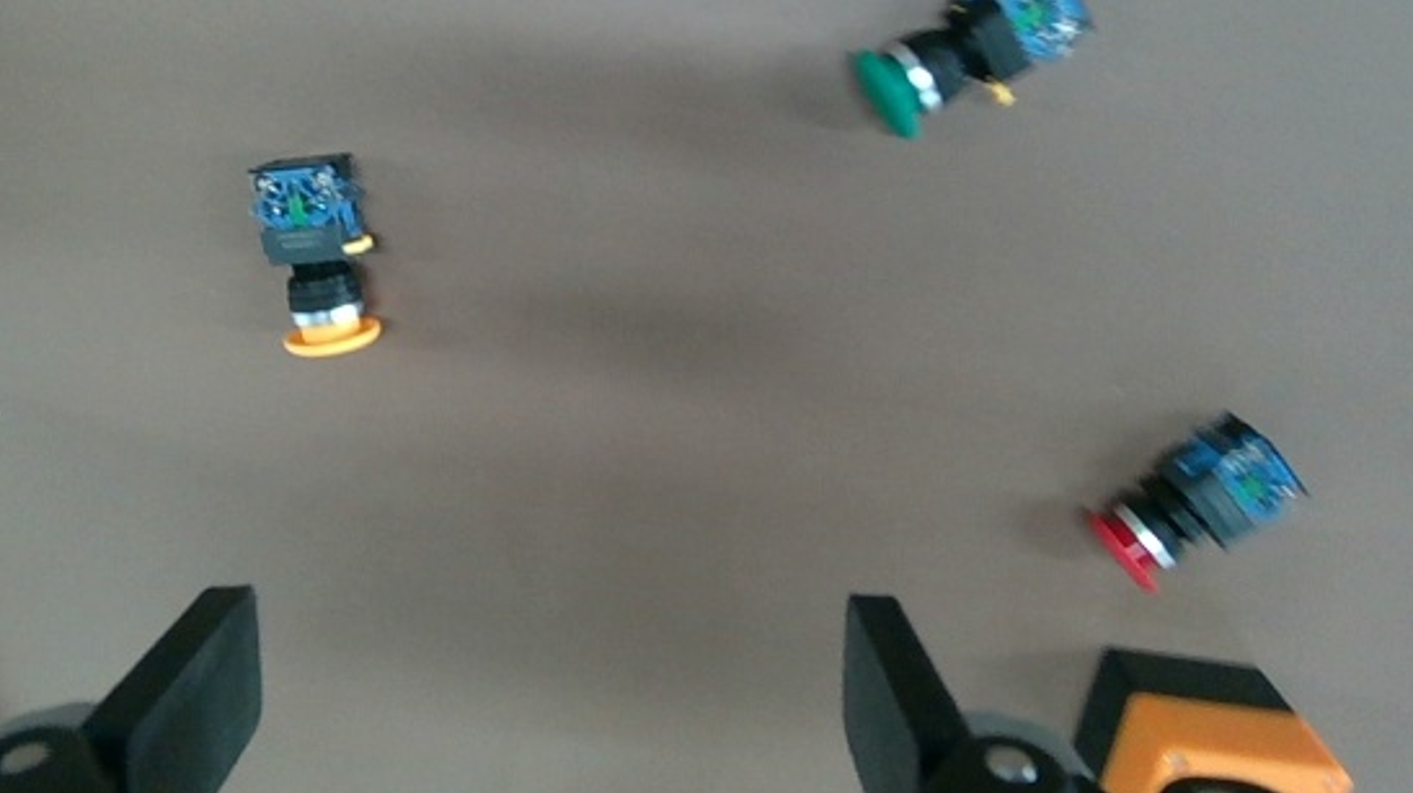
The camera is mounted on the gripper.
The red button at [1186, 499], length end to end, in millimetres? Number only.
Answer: 79
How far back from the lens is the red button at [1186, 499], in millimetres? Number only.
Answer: 416
